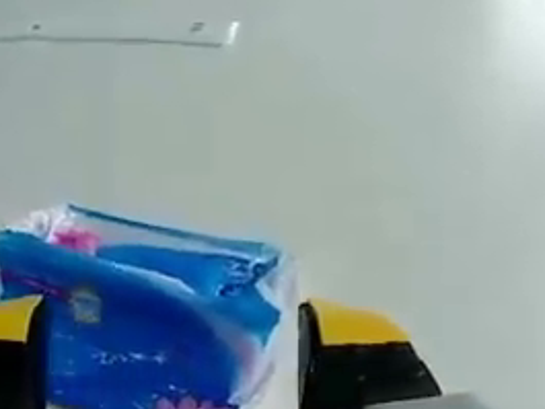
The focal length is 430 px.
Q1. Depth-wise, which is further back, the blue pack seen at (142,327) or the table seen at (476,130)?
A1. The table

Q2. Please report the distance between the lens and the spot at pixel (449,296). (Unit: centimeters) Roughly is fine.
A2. 21 centimeters

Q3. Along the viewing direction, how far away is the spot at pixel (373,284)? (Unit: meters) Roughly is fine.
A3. 0.22 meters

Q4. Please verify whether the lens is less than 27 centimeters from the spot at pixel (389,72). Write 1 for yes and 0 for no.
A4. 0

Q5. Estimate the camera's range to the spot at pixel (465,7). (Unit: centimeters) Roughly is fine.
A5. 48 centimeters

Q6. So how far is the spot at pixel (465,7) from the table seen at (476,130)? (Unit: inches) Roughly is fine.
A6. 11 inches

